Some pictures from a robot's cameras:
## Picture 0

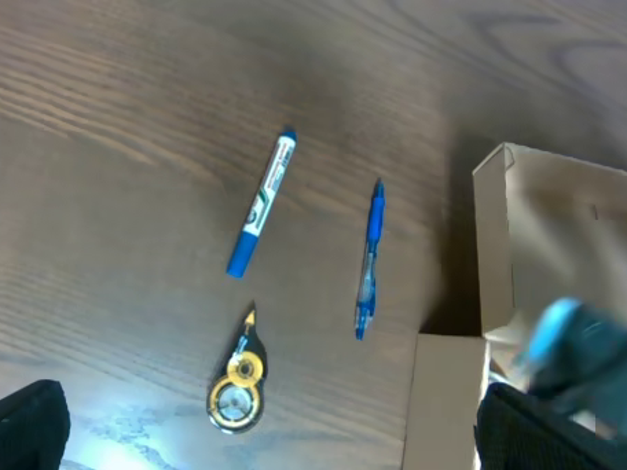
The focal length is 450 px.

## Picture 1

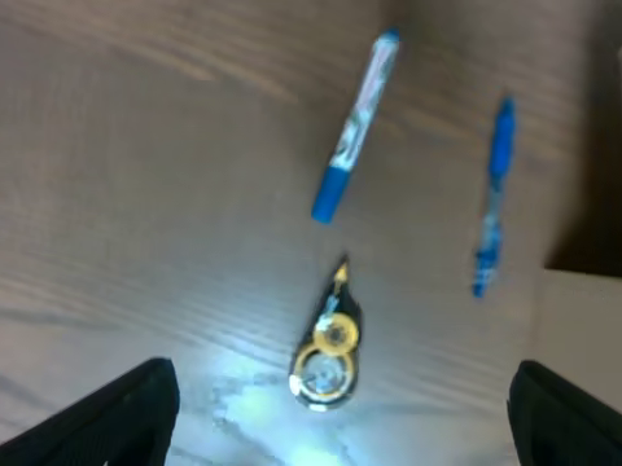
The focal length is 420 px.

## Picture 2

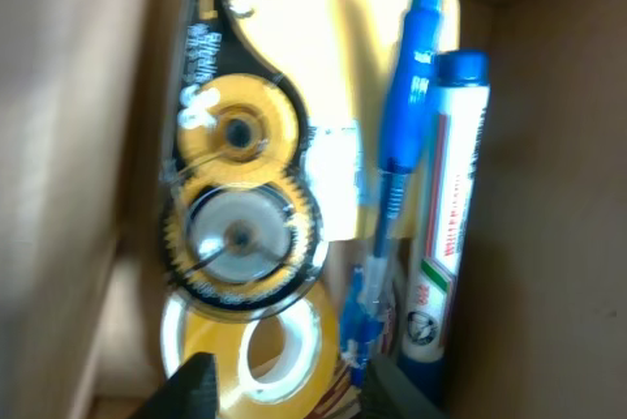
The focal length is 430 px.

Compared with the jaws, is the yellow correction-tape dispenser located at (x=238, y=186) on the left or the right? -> left
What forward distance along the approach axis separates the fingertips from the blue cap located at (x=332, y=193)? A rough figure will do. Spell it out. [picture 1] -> twenty centimetres
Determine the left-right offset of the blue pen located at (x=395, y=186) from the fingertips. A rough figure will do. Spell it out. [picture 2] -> three centimetres right
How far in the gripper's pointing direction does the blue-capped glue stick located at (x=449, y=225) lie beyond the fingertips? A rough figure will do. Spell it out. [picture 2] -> four centimetres
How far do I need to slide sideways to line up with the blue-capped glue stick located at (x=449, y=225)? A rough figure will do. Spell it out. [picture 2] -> five centimetres right
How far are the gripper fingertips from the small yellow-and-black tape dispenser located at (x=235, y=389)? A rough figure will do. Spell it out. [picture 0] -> twenty-eight centimetres
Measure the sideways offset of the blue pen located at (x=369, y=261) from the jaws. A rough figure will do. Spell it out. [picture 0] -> nine centimetres right
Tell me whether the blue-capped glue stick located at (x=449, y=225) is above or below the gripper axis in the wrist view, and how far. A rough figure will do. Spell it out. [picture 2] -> two centimetres up
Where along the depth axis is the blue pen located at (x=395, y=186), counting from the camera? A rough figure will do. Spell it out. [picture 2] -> twelve centimetres
